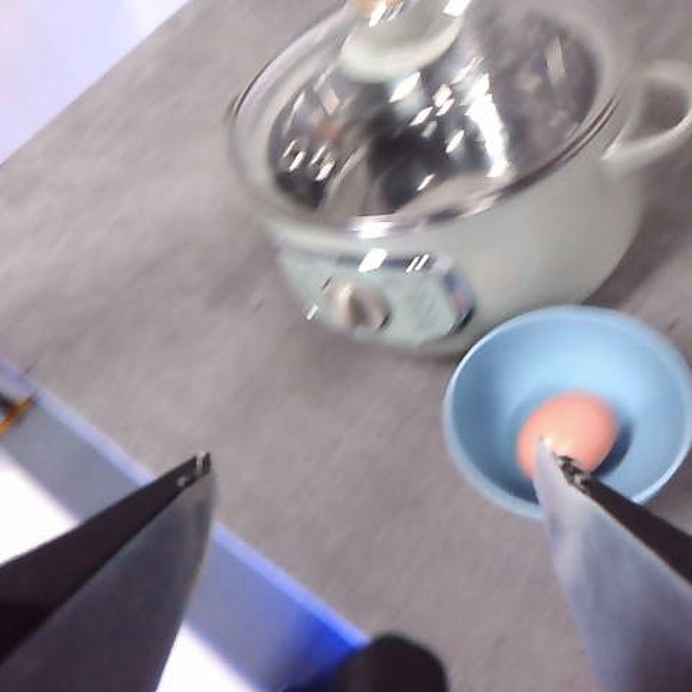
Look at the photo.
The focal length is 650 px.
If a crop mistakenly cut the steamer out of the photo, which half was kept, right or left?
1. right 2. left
2
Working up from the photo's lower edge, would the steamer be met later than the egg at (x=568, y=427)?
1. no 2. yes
2
